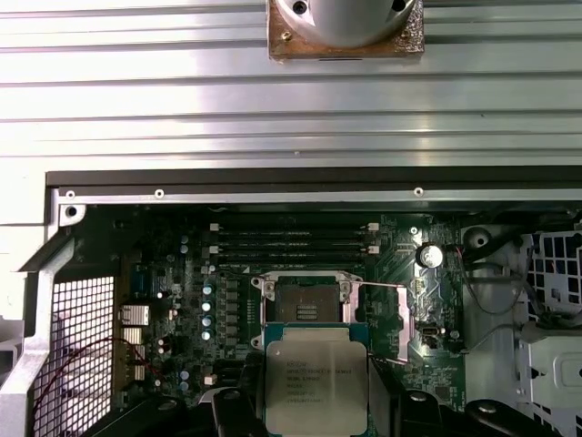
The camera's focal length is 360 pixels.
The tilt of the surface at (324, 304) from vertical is 87°.
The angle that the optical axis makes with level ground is 84°.
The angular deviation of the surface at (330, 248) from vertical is 88°.
